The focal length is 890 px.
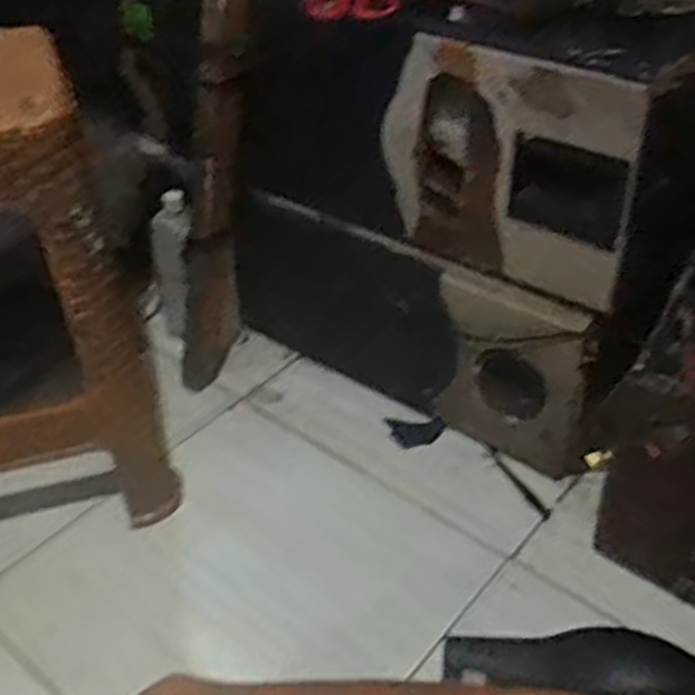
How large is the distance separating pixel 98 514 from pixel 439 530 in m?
0.384

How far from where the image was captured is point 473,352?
1.043 m

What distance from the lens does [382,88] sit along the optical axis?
0.921m

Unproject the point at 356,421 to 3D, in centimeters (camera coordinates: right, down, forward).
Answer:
(1.1, 9.3, 114.9)

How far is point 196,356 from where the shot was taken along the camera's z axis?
1210 millimetres

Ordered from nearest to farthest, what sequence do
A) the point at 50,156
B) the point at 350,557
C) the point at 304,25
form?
the point at 50,156
the point at 304,25
the point at 350,557

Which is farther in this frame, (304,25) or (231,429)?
(231,429)

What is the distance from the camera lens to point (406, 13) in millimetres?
873

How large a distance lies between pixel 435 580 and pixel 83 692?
0.368 metres

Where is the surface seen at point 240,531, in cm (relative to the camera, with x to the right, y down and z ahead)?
(-12.1, 20.5, 102.6)

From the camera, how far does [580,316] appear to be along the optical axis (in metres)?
0.943

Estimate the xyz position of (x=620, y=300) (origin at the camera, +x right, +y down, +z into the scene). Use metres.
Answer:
(0.273, -0.049, 0.906)

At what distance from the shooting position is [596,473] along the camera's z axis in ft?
3.457

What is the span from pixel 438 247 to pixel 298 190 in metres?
0.187

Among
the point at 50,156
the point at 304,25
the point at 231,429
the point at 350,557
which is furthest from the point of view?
the point at 231,429

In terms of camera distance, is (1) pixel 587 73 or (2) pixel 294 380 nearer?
(1) pixel 587 73

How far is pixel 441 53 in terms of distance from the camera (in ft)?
2.804

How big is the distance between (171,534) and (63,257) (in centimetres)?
36.1

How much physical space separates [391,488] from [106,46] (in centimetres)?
98.9

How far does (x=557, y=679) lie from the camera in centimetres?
82.8

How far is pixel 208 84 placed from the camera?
100.4 centimetres

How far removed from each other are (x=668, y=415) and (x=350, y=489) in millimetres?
374

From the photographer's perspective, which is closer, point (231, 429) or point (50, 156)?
point (50, 156)
